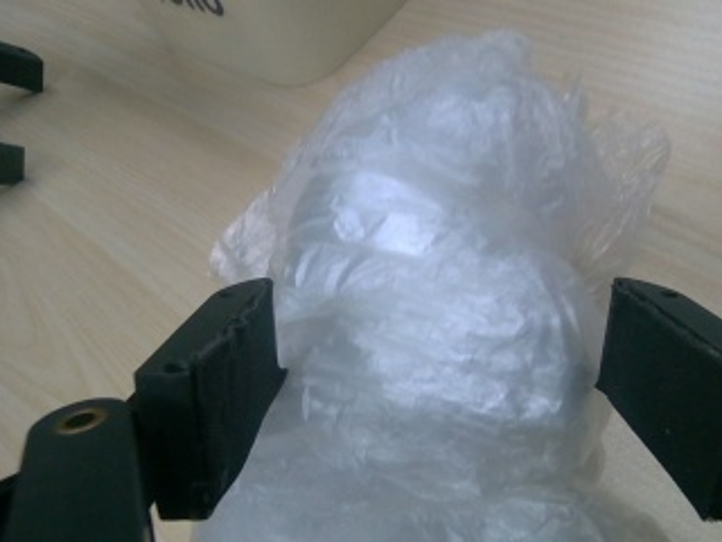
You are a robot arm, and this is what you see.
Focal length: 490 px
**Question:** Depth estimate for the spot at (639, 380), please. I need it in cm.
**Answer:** 8.1 cm

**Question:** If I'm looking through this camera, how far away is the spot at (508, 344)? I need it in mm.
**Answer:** 89 mm

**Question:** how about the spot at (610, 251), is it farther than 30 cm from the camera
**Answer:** no

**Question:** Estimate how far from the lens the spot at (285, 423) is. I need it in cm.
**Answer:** 9.5 cm

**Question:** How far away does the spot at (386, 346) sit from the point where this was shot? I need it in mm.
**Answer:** 94 mm

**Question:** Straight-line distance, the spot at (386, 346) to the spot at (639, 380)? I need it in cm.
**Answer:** 4.5 cm

